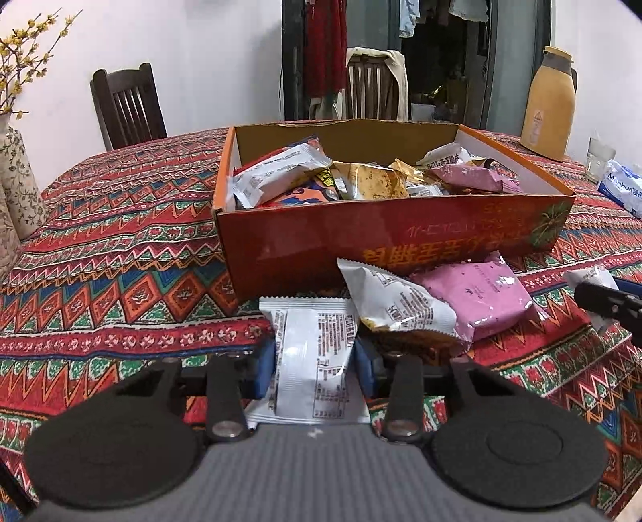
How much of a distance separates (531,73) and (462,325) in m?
3.018

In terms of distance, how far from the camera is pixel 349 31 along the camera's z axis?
1565 millimetres

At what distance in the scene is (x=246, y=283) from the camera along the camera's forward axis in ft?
0.636

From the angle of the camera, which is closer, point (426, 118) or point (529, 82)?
point (529, 82)

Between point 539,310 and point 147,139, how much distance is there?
115.4 centimetres

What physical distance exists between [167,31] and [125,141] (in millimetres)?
845

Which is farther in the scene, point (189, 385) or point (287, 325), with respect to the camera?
point (287, 325)

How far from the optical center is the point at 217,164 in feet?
1.331

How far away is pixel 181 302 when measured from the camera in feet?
0.663

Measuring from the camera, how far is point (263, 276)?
0.631ft

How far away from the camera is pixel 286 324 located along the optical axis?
15.2 centimetres

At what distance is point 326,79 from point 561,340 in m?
1.544

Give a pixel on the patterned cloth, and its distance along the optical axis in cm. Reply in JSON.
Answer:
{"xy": [120, 281], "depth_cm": 21.5}

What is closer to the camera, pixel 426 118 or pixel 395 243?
pixel 395 243

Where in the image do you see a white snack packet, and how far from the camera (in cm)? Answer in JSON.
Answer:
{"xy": [313, 353], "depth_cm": 13.8}

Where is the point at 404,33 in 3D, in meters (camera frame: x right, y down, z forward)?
(0.730, -1.958, 1.863)

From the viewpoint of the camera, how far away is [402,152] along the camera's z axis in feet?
1.280

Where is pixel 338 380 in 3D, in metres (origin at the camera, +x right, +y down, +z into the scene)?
(0.009, 0.051, 0.128)

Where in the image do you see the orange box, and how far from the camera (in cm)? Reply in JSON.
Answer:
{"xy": [385, 237], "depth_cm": 18.9}

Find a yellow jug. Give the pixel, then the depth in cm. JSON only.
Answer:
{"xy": [549, 107], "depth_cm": 49.9}

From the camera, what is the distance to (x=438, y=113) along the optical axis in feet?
10.956
